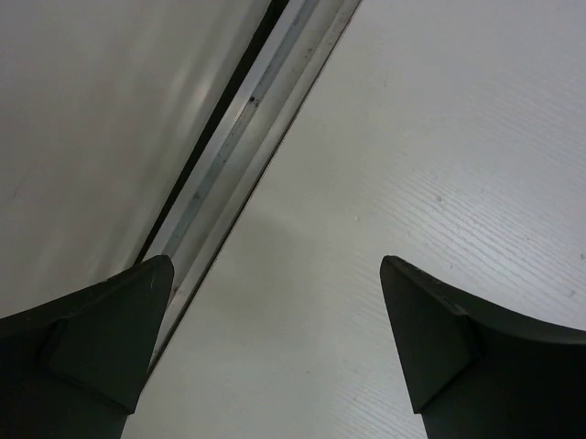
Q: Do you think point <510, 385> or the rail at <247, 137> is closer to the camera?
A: point <510, 385>
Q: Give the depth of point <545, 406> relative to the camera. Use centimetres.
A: 5.7 centimetres
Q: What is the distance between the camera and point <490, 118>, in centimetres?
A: 21.7 centimetres
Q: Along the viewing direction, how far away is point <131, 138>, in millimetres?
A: 217 millimetres
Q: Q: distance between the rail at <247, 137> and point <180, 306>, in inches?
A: 4.6 inches
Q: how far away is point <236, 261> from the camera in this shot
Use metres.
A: 0.225 metres
